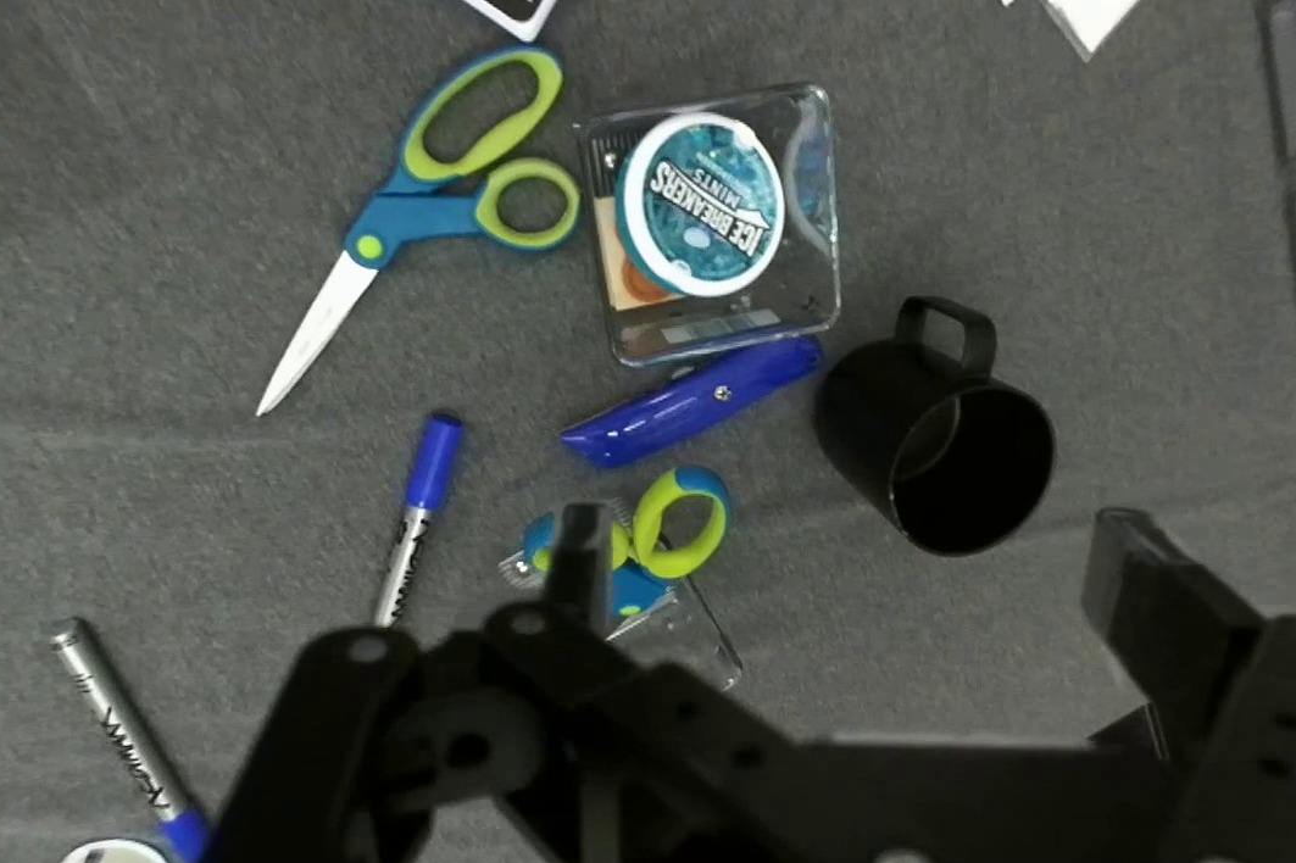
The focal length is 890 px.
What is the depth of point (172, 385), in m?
0.402
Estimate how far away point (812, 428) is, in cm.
49.1
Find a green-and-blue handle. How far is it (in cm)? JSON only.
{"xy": [406, 217], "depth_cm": 39.1}
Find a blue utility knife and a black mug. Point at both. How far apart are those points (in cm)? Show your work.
Blue utility knife: at (672, 412), depth ~ 45.1 cm
Black mug: at (943, 471), depth ~ 46.7 cm
Difference across the image ~ 14.4 cm
Depth difference = 46.7 - 45.1 = 1.6 cm
Straight-line distance = sqrt(difference across the image**2 + depth difference**2) = sqrt(14.4**2 + 1.6**2) = 14.5 cm
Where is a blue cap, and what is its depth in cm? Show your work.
Pixel: (444, 428)
Edges: (420, 507), (449, 415)
Size in the image = sqrt((449 - 420)**2 + (507 - 415)**2) = 96 px
True size ~ 4.8 cm
Depth = focal length * true size / size in the image = 890 * 4.8 / 96 = 44.5 cm
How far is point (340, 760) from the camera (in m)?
0.088
